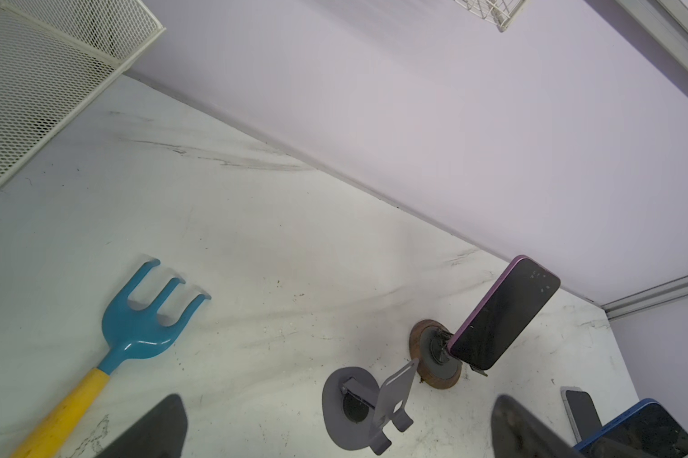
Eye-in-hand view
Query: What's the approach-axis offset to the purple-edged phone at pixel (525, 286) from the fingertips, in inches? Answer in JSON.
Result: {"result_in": 9.3}
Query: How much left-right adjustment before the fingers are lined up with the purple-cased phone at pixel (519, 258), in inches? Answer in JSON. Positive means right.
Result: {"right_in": 8.1}
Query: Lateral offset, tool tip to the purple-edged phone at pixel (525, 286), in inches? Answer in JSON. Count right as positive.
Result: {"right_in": 8.6}
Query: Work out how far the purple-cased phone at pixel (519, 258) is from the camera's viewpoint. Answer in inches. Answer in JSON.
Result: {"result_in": 13.9}
